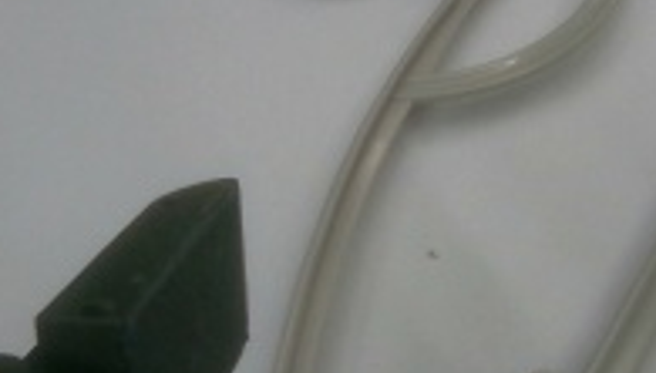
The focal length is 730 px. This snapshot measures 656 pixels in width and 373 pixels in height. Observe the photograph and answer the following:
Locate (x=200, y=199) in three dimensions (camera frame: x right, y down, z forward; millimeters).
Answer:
(-16, 2, 95)

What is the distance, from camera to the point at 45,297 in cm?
20.2

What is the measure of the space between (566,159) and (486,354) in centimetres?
6.3

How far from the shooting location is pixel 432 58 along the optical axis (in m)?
0.23

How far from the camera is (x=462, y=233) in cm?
19.5

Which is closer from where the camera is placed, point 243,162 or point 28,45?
point 243,162

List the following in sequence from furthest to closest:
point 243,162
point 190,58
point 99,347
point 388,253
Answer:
point 190,58 > point 243,162 > point 388,253 > point 99,347

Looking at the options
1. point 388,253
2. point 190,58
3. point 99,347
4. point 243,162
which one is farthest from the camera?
point 190,58

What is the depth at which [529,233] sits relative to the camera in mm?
193

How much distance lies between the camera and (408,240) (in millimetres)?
197

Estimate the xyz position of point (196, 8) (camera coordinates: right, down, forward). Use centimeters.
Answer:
(-4.3, -6.0, 25.0)

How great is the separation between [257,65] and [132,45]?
0.140 ft

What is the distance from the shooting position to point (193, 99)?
231mm

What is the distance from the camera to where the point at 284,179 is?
0.21m

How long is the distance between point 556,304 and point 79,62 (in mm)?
166

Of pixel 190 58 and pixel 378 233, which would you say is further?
pixel 190 58

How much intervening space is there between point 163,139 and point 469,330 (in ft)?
0.35

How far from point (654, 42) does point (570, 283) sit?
0.09m

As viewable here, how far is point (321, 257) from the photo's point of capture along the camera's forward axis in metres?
0.20

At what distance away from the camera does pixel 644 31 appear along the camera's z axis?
224 millimetres

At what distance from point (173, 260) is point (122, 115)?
0.16 m

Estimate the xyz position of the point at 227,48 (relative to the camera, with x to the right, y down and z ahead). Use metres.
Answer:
(-0.031, -0.044, 0.240)

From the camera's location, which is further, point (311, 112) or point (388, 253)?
point (311, 112)
